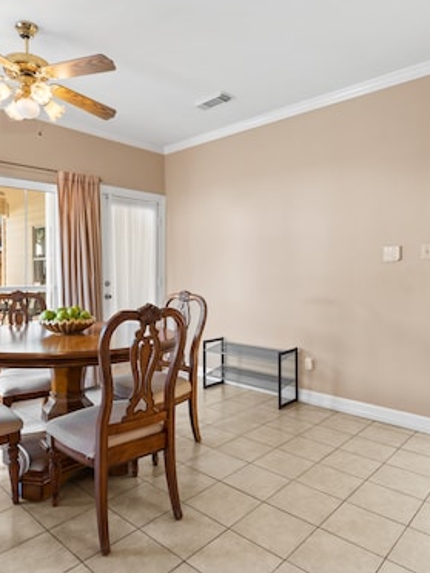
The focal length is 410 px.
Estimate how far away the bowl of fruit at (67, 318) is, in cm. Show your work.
Opposite edges: (40, 322), (94, 318)
Actual size ≈ 33.8 cm
Apparent size = √((94 − 40)² + (322 − 318)²) = 54 px
Distance from the camera = focal length × actual size / apparent size = 410 × 33.8 / 54 = 256.6 cm
